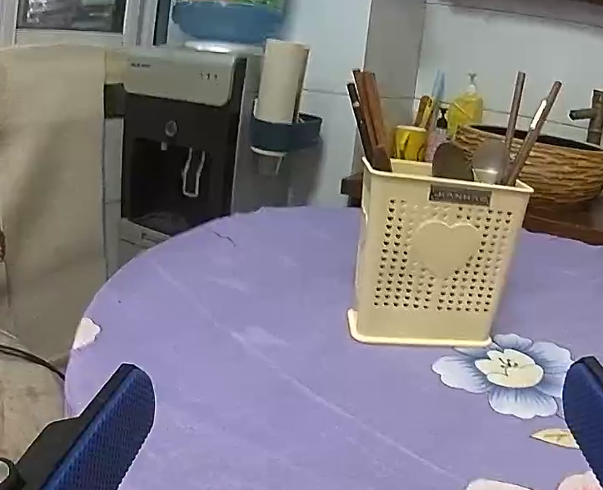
The depth of the spot at pixel (167, 329) is 0.438 meters.
Of the spot at pixel (77, 25) and the spot at pixel (457, 246), the one sitting further away is the spot at pixel (77, 25).
Between the spot at pixel (140, 52) and the spot at pixel (514, 9), the lens is nearest to the spot at pixel (140, 52).
Given the spot at pixel (127, 123) and the spot at pixel (500, 489), the farther one from the lens is the spot at pixel (127, 123).
Measured point to point, the spot at pixel (514, 9) and the spot at pixel (77, 25) are 1.165 meters apart.
The distance from the spot at pixel (500, 489) to the spot at pixel (457, 246) is 0.208 meters.
